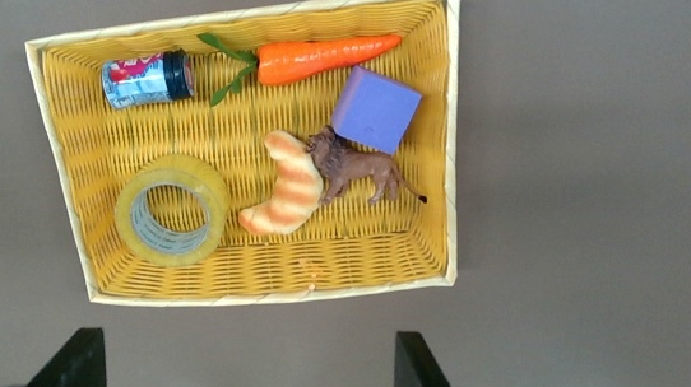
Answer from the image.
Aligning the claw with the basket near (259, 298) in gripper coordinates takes 15 millimeters left and 120 millimeters down.
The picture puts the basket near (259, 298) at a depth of 512 millimeters.
